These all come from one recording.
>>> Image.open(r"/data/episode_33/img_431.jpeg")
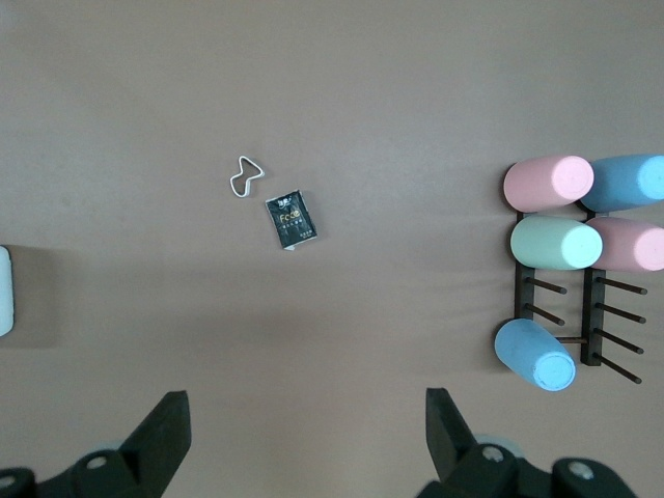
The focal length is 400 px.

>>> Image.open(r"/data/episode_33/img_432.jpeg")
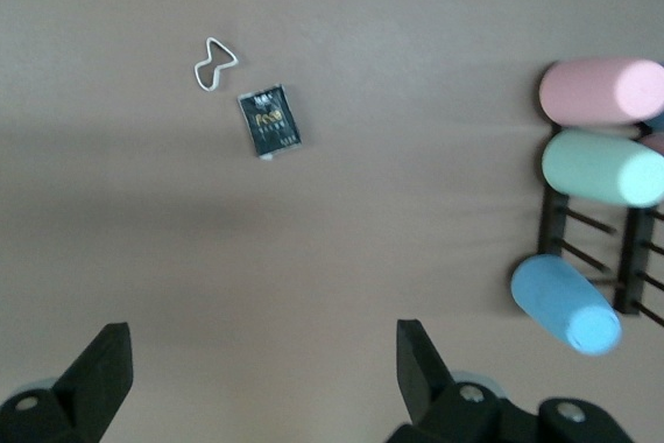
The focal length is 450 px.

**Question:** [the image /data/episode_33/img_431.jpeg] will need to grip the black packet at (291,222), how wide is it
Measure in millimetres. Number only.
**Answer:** 52

